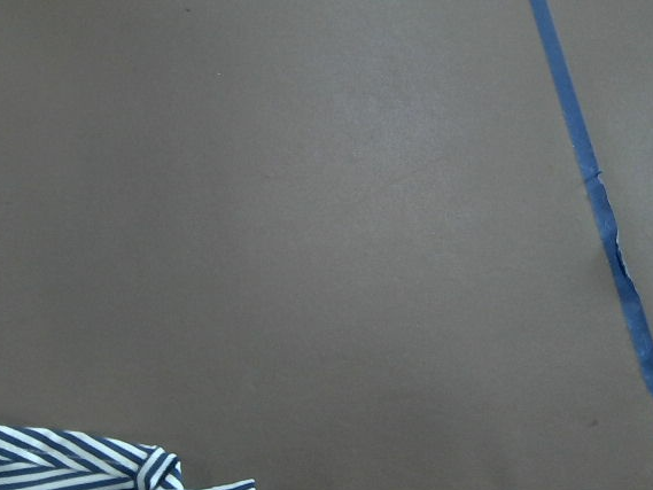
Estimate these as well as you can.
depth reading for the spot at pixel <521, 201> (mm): 289
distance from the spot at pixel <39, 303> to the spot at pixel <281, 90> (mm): 178
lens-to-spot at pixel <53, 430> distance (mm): 253
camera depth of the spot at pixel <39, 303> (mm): 275
